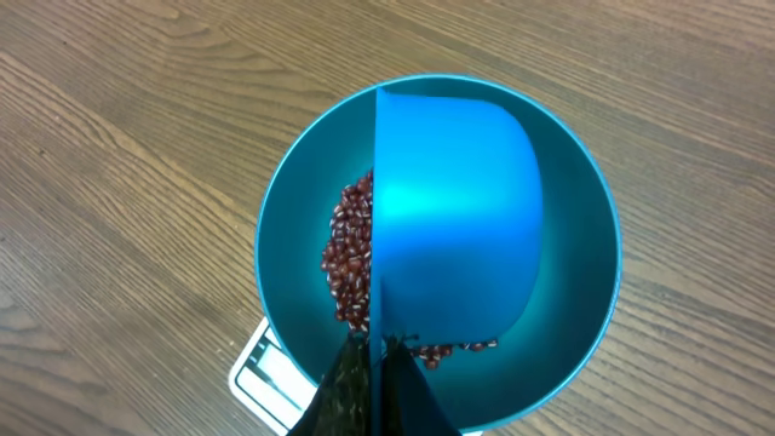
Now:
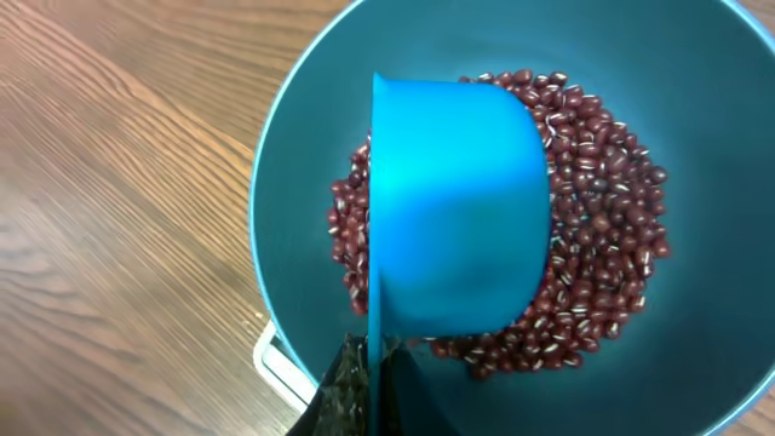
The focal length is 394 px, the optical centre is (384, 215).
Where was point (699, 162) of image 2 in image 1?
[563, 220]
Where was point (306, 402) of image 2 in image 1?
[276, 417]
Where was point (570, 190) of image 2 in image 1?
hidden
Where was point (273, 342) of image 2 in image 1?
[247, 364]
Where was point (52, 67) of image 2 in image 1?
[35, 114]
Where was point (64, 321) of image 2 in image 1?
[24, 357]
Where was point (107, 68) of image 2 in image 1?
[93, 120]
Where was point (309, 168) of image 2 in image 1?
[295, 216]
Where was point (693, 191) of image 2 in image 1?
[561, 239]
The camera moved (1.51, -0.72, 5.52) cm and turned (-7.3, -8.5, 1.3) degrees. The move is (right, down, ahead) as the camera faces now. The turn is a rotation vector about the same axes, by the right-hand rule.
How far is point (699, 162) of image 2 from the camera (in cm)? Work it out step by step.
Match in image 1: (563, 220)
Lens distortion: small
With the camera's turn undone = (563, 220) rotated by (7.3, 8.5, -1.3) degrees = (640, 163)
Shift in x = 640 - 699 = -59 px
Pixels from centre = 640 - 384 = 256 px
Depth = (focal length × move right - pixels from centre × move ahead) / shift = (394 × 1.51 - 256 × 5.52) / (-59) = (594.94 - 1413.12) / (-59) = -818.18 / (-59) = 13.9 cm
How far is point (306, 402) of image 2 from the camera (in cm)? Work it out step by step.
Match in image 1: (276, 417)
Lens distortion: small
With the camera's turn undone = (276, 417) rotated by (7.3, 8.5, -1.3) degrees = (345, 354)
Shift in y = 354 - 402 = -48 px
Pixels from centre = 354 - 215 = 139 px
Depth = (focal length × move down - pixels from centre × move ahead) / shift = (394 × (-0.72) - 139 × 5.52) / (-48) = (-283.68 - 767.28) / (-48) = -1050.96 / (-48) = 21.9 cm
